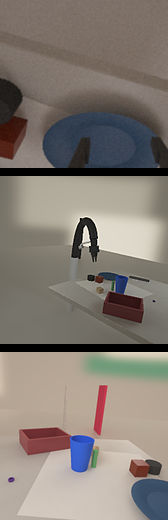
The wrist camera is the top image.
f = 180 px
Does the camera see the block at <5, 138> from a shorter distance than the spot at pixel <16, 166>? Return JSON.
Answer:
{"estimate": true}
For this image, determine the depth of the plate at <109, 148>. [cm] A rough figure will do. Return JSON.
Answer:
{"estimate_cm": 30}
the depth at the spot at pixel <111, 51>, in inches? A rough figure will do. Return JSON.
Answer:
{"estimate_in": 34}
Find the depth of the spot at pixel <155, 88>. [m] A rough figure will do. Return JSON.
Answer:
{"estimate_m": 0.22}
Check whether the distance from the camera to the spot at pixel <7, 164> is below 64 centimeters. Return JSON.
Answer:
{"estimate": true}
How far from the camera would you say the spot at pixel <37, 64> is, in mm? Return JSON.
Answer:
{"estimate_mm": 233}
